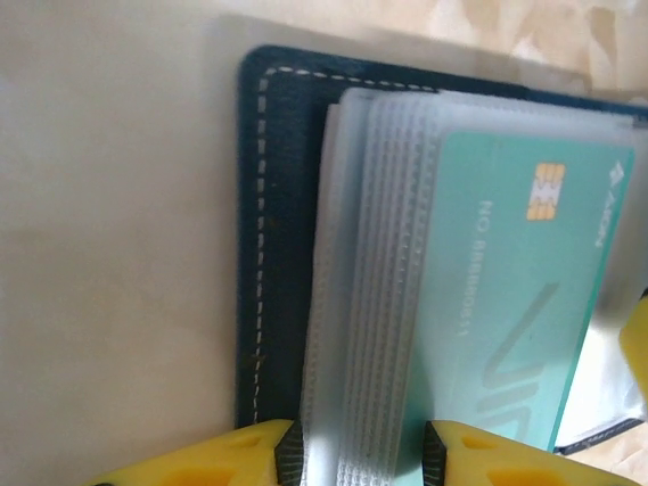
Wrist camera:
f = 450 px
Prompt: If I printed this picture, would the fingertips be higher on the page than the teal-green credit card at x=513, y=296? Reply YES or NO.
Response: NO

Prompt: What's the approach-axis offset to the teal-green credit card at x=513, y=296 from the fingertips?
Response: approximately 0.012 m

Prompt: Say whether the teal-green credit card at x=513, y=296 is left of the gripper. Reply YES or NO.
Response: NO

